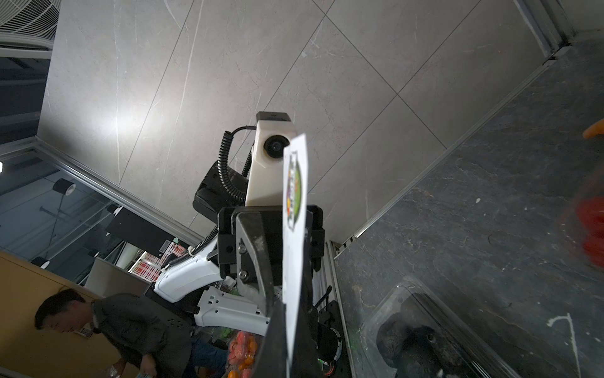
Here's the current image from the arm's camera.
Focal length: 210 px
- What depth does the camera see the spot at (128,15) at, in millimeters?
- It's about 482 mm away.
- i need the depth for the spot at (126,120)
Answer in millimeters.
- It's about 580 mm away.
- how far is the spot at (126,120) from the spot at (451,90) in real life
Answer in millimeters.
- Roughly 859 mm.
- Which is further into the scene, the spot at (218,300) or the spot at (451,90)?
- The spot at (451,90) is deeper.
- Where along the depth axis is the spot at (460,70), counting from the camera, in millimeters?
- Roughly 514 mm.
